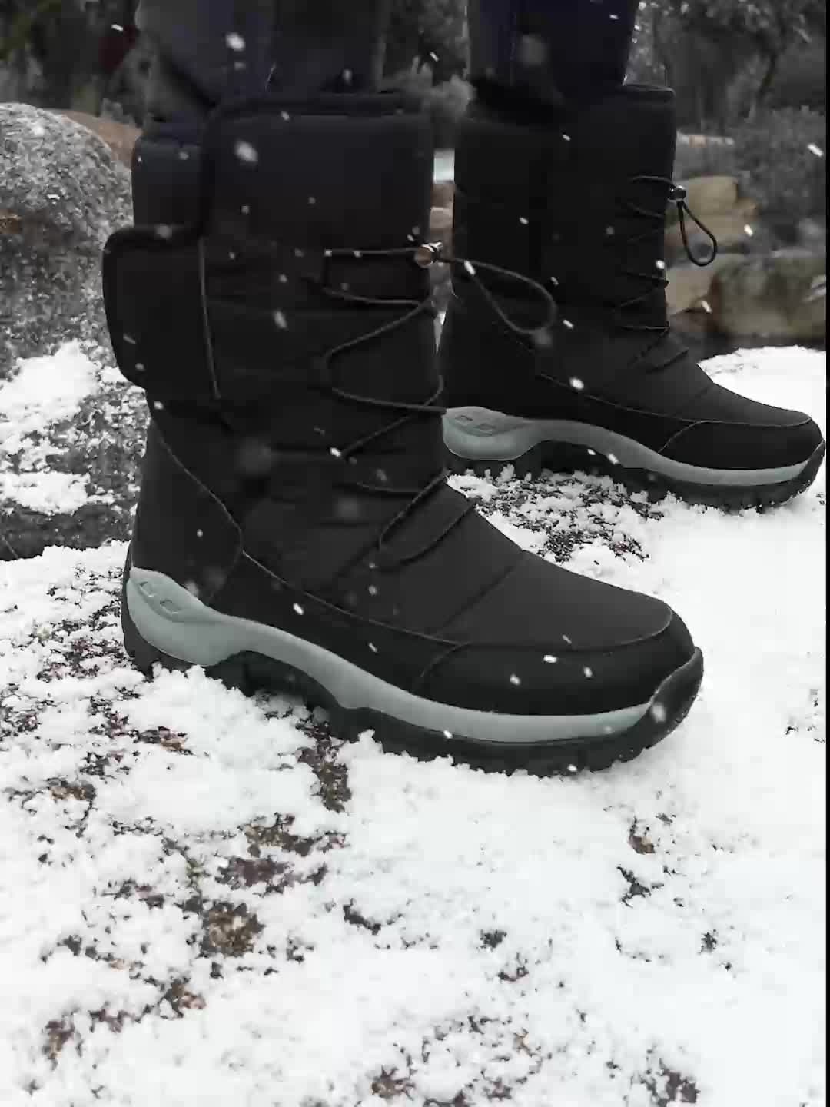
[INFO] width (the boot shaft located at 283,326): 16.0 cm
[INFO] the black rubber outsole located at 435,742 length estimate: 27.0 cm
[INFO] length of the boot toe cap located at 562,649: 12.8 cm
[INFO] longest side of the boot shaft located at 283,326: 23.4 cm
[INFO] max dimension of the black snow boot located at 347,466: 35.7 cm
